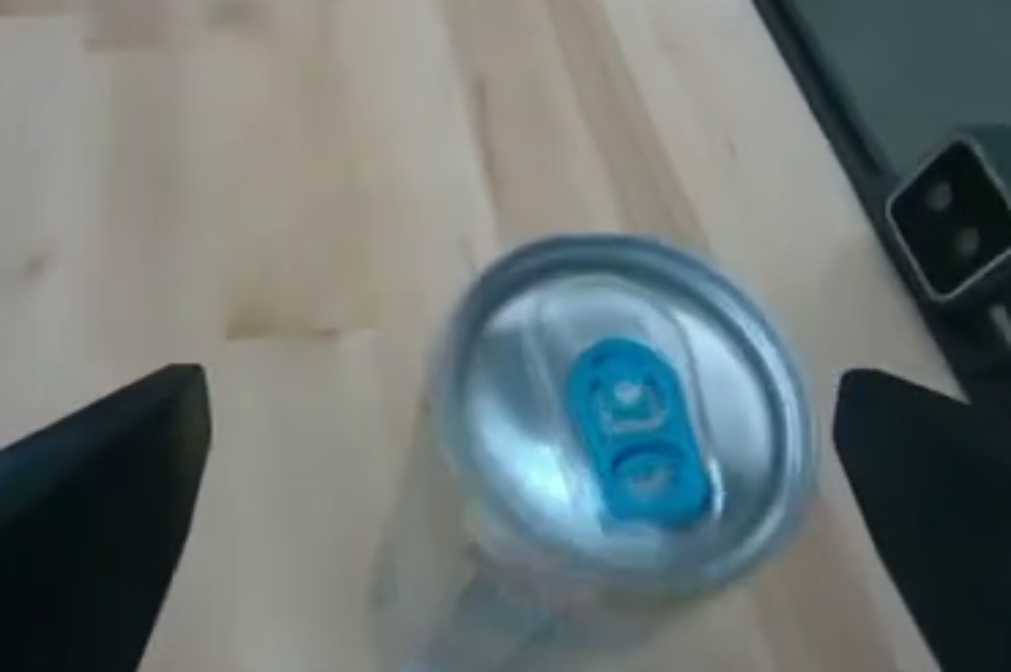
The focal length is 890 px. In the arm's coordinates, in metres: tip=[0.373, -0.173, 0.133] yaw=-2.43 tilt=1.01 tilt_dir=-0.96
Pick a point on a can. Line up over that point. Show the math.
Can: at (610, 460)
Where the gripper would land: (516, 427)
Error right in the picture ≈ 0.011 m
Error up in the picture ≈ -0.004 m
Picture right, in the arm's axes = (cos(yaw), sin(yaw)) = (cos(-2.43), sin(-2.43)) = (-0.757, -0.653)
Picture up, in the arm's axes = (-sin(yaw), cos(yaw)) = (0.653, -0.757)
Move = error right × picture right + error up × picture up = 0.011 × (-0.757, -0.653) + (-0.004) × (0.653, -0.757) = (-0.011, -0.004) m
New position = tip + move = (0.373, -0.173) + (-0.011, -0.004) = (0.362, -0.177) m
Length of the move = √((-0.011)² + (-0.004)²) = 0.012 m
Already lined up (within 0.02 m)? 0.012 < 0.02, so yes
